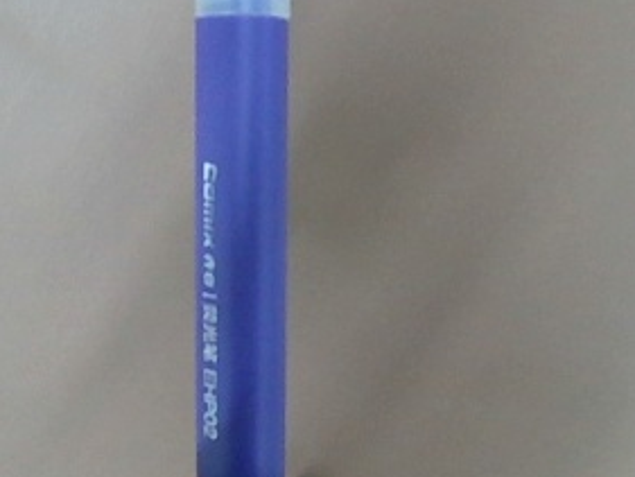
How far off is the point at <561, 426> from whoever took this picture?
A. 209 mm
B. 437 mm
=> B
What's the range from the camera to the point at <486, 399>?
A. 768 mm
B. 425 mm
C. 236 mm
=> B
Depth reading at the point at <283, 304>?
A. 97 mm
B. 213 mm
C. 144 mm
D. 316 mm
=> C
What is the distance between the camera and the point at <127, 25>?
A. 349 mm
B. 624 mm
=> A
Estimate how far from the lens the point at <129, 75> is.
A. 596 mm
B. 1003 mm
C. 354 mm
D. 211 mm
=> C
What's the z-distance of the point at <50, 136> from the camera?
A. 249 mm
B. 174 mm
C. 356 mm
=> C
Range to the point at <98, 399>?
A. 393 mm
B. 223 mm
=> A
